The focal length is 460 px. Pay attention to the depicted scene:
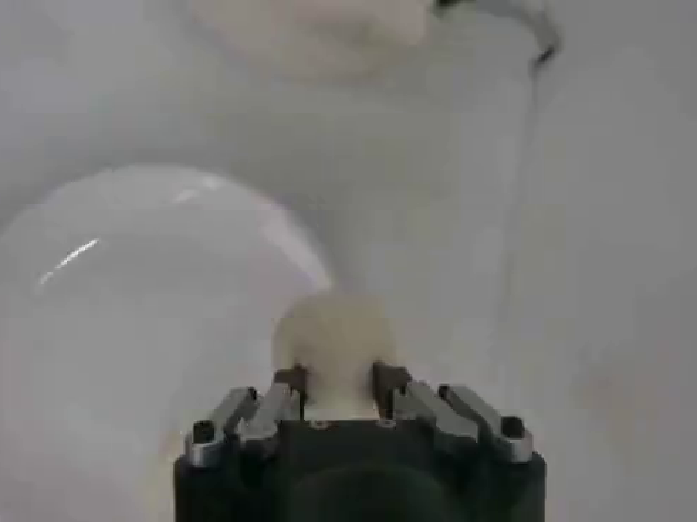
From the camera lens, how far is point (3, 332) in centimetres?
32.4

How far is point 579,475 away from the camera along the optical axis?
1.336ft

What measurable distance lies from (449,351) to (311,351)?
32.7 centimetres

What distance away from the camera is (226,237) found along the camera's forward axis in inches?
15.31

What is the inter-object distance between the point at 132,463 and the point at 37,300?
0.495 ft

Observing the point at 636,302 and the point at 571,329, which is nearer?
the point at 636,302

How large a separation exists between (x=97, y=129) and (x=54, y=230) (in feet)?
0.294

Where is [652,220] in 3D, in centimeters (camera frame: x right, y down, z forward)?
(25.5, -3.4, 40.2)

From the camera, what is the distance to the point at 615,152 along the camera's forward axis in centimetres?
44.9

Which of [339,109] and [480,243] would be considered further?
[480,243]

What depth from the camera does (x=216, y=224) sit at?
383 mm

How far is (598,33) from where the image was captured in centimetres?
50.1

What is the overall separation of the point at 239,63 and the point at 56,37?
5.75 inches

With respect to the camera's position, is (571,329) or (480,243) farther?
(480,243)

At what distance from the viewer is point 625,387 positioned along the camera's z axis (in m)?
0.390

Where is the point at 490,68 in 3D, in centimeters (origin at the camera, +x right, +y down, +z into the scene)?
(15.8, -21.5, 53.0)

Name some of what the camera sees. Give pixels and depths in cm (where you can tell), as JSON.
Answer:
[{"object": "plate", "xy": [102, 341], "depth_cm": 35.5}, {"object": "steamed baozi", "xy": [334, 341]}]

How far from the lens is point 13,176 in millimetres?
336
